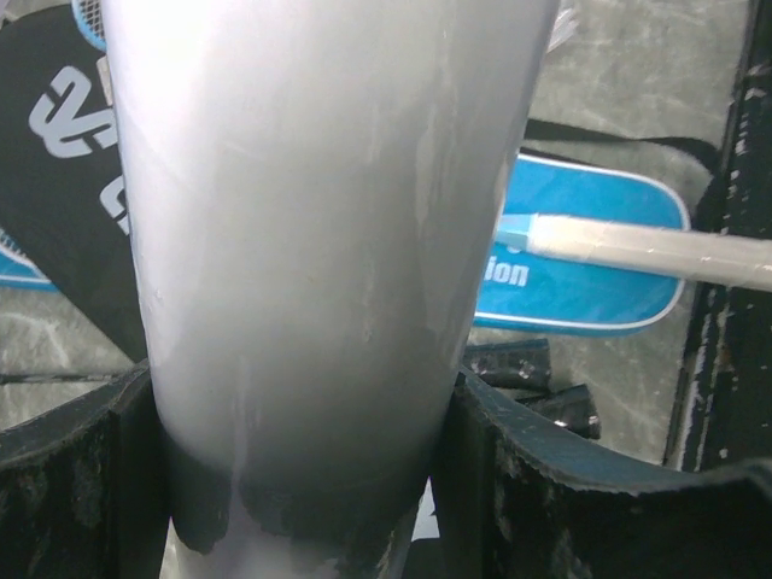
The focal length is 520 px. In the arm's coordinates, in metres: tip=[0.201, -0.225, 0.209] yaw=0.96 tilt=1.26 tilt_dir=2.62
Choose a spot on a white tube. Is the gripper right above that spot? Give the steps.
White tube: at (759, 264)
Where the gripper would land: (309, 353)
Gap right in the picture ≈ 0.196 m
Gap up in the picture ≈ 0.075 m
Picture right, in the arm's axes = (cos(yaw), sin(yaw)) = (cos(0.96), sin(0.96)) = (0.574, 0.819)
Picture up, in the arm's axes = (-sin(yaw), cos(yaw)) = (-0.819, 0.574)
Move = gap right × picture right + gap up × picture up = 0.196 × (0.574, 0.819) + 0.075 × (-0.819, 0.574) = (0.051, 0.204) m
New position = tip + move = (0.201, -0.225) + (0.051, 0.204) = (0.252, -0.021) m
Distance to move = √(0.051² + 0.204²) = 0.210 m
Lined up (within 0.02 m)? 0.210 ≥ 0.02, so no
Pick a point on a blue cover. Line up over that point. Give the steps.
Blue cover: at (547, 294)
Where the gripper would land: (309, 353)
Gap right in the picture ≈ 0.095 m
Gap up in the picture ≈ 0.076 m
Picture right, in the arm's axes = (cos(yaw), sin(yaw)) = (cos(0.96), sin(0.96)) = (0.574, 0.819)
Picture up, in the arm's axes = (-sin(yaw), cos(yaw)) = (-0.819, 0.574)
Move = gap right × picture right + gap up × picture up = 0.095 × (0.574, 0.819) + 0.076 × (-0.819, 0.574) = (-0.008, 0.121) m
New position = tip + move = (0.201, -0.225) + (-0.008, 0.121) = (0.193, -0.104) m
Distance to move = √((-0.008)² + 0.121²) = 0.121 m
Already lined up (within 0.02 m)? 0.121 ≥ 0.02, so no
